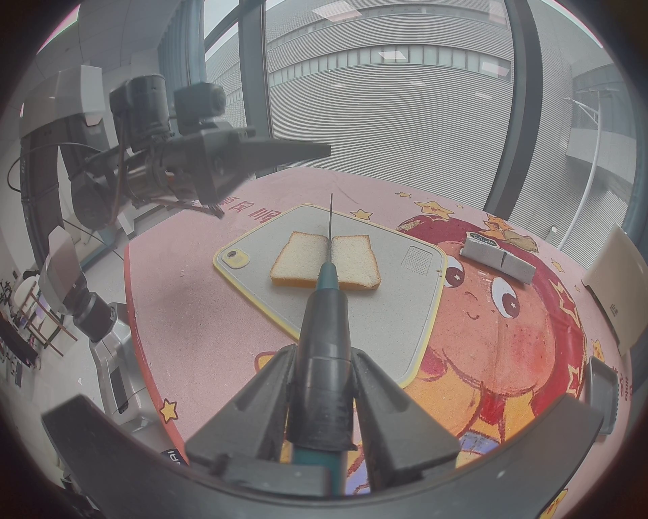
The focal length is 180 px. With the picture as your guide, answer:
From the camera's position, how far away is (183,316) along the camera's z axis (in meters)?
0.15

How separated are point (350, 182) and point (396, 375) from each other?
43.6 cm

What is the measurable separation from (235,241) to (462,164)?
2.984 ft

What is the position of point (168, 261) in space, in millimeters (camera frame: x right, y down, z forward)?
(-240, 3, 218)

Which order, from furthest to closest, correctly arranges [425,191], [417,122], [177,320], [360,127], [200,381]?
[360,127]
[417,122]
[425,191]
[177,320]
[200,381]

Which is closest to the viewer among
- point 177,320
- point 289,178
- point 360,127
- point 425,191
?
point 177,320

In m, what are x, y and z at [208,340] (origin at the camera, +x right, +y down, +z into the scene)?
(-0.104, 0.073, 0.133)

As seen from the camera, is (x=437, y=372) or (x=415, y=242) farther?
(x=415, y=242)

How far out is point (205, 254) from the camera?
227 mm

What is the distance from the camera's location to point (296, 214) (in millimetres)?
295

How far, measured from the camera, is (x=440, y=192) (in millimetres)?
720

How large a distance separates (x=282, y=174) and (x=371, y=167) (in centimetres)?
57.9

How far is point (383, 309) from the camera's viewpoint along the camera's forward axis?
152 millimetres

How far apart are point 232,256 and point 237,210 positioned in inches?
6.51

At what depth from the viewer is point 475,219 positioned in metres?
0.30

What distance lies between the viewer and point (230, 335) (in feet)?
0.45

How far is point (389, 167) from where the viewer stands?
815 mm

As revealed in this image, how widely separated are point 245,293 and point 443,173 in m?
0.92

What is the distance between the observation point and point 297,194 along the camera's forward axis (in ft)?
1.24

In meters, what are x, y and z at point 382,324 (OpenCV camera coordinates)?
(0.050, 0.056, 0.140)

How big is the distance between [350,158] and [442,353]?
3.398 feet

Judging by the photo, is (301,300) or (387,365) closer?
(387,365)

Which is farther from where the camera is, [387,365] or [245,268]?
[245,268]
